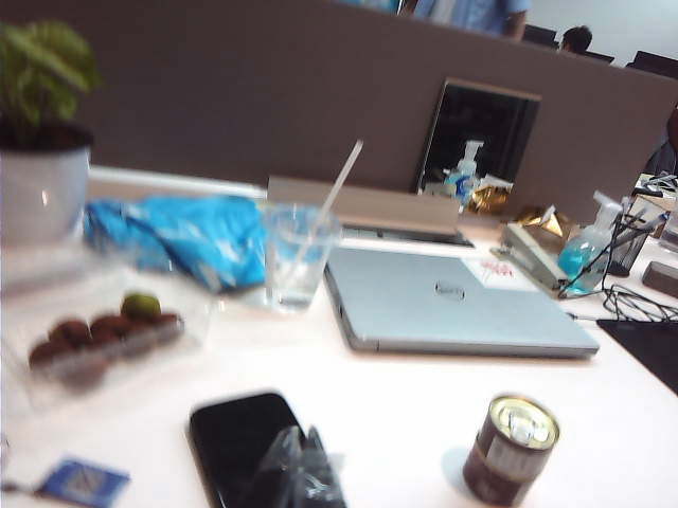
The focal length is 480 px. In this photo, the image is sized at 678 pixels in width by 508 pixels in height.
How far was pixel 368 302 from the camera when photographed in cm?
58.1

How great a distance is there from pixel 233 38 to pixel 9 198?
393 mm

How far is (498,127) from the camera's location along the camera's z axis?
897 millimetres

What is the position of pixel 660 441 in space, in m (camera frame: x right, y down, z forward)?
(0.322, 0.192, 0.495)

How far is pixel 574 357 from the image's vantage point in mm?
607

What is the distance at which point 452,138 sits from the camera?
0.891m

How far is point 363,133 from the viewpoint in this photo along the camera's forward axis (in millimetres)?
854

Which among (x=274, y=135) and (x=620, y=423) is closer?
(x=620, y=423)

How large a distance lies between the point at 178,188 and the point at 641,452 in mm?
723

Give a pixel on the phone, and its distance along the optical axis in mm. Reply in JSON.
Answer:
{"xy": [238, 440], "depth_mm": 375}

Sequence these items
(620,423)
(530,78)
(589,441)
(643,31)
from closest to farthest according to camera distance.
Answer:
(589,441), (620,423), (530,78), (643,31)

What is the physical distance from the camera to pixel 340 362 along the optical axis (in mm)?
502

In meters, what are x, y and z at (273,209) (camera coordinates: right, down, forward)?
(-0.086, -0.054, 0.558)

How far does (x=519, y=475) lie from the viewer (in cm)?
36.5

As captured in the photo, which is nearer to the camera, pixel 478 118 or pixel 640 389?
pixel 640 389

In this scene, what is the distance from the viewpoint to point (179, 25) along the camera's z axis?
71.6 cm

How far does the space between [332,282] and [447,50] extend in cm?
46.4

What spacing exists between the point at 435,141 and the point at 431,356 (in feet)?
1.561
